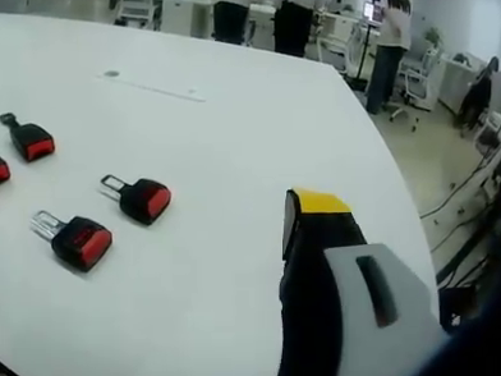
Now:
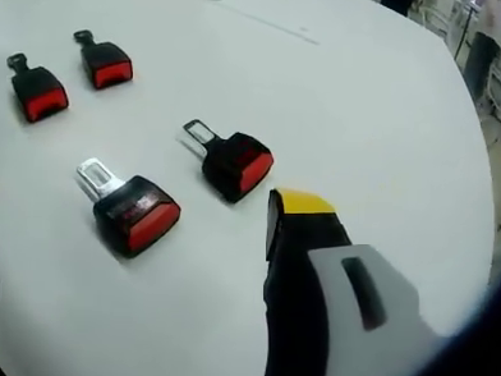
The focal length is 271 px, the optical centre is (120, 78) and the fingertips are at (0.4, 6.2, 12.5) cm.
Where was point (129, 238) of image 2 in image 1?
[82, 256]
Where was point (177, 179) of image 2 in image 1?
[104, 216]
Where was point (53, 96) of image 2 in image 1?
out of view
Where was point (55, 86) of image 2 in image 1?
out of view
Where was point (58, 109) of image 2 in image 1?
[2, 179]
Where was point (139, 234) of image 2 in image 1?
[89, 252]
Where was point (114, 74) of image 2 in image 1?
[41, 149]
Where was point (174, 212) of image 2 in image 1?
[108, 236]
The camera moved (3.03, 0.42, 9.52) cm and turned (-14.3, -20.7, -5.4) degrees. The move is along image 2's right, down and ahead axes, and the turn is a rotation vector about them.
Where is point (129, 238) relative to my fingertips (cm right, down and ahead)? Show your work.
Same point in image 1: (82, 256)
Lens distortion: too large to triangulate
Estimated depth ≈ 15.5 cm
Right of the camera ≈ 0.6 cm
Down from the camera ≈ 10.5 cm
From the fingertips = (right, down, depth) - fingertips = (0.6, 10.5, 15.5) - (0.4, 6.2, 12.5) = (0.2, 4.3, 3.0) cm
Would closing now pinch that exact spot? no
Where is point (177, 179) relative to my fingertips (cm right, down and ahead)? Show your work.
Same point in image 1: (104, 216)
Lens distortion: too large to triangulate
Estimated depth ≈ 22.0 cm
Right of the camera ≈ 4.9 cm
Down from the camera ≈ 8.8 cm
From the fingertips = (right, down, depth) - fingertips = (4.9, 8.8, 22.0) - (0.4, 6.2, 12.5) = (4.5, 2.6, 9.5) cm
Would closing now pinch that exact spot? no
